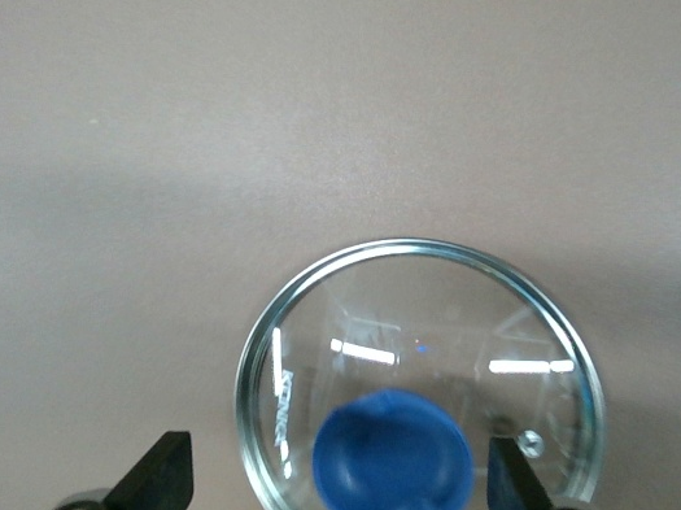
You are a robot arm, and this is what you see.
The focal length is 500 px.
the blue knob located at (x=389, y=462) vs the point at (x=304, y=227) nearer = blue knob located at (x=389, y=462)
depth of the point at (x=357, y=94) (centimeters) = 23.7
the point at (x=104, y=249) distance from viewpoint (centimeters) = 27.4
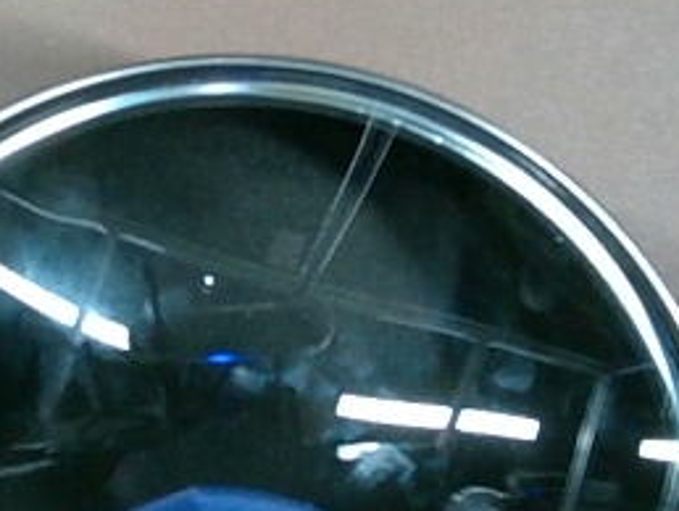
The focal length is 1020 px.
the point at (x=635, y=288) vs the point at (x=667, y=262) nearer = point at (x=635, y=288)
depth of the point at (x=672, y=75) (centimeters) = 25.8
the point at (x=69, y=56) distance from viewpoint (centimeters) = 24.6
